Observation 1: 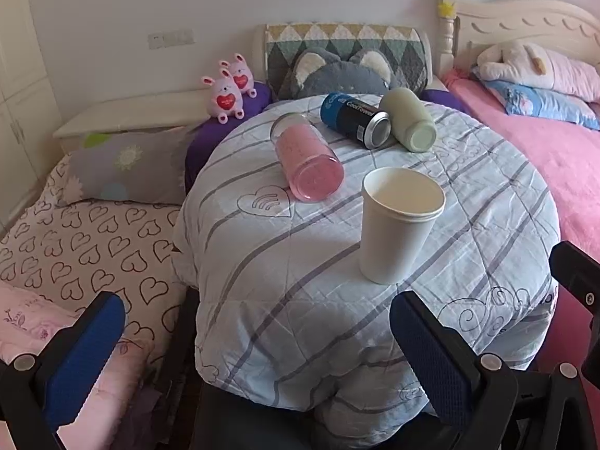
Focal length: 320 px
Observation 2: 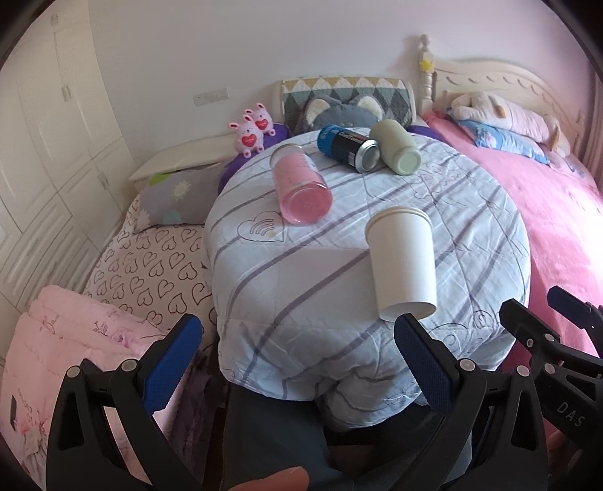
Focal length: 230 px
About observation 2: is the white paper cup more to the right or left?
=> right
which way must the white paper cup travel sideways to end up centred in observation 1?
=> left
